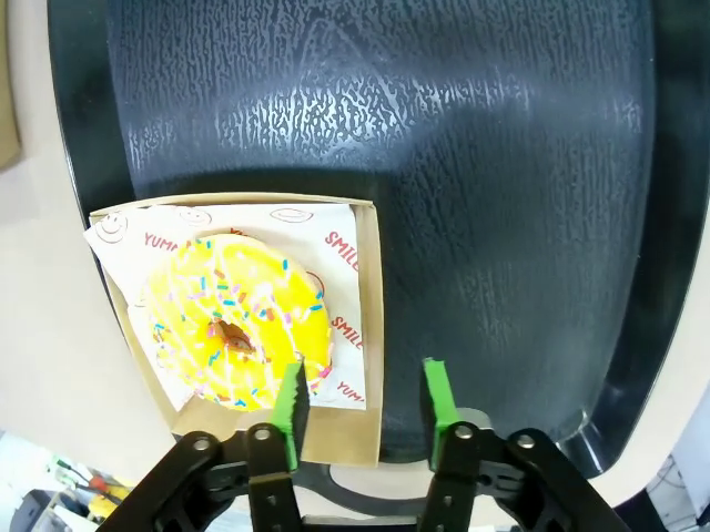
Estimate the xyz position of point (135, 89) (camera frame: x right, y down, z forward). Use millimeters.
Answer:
(-105, -88, 158)

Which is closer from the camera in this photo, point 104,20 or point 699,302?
point 104,20

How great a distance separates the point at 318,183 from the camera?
16.9 cm

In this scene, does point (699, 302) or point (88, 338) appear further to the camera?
point (88, 338)

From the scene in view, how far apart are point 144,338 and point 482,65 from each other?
0.667ft

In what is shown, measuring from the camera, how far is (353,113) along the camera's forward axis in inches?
6.05

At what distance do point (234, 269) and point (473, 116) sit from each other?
0.11 meters

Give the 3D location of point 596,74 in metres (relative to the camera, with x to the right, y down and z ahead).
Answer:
(0.099, -0.083, 0.131)

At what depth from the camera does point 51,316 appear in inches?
9.80

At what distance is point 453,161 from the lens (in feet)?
0.52

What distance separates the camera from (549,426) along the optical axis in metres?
0.22

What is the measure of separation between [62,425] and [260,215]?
381mm

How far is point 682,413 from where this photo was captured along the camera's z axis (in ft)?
0.69

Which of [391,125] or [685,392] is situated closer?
[391,125]

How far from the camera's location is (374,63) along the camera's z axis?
143 millimetres

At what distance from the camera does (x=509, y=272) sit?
177 millimetres

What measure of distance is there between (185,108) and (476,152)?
0.13m

